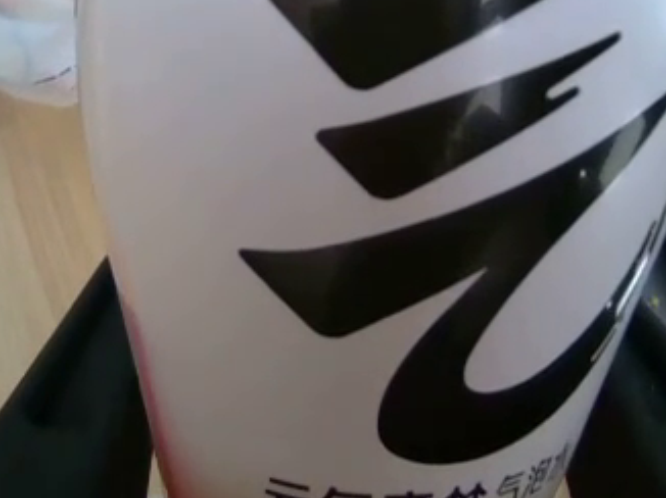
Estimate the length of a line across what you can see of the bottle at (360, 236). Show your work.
True size ≈ 5.9 cm
Opposite edges: (109, 236), (660, 236)
Size in pixels = 660 - 109 = 551 px
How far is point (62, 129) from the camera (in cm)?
34.2
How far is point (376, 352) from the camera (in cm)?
6.6
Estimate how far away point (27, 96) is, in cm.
27.5
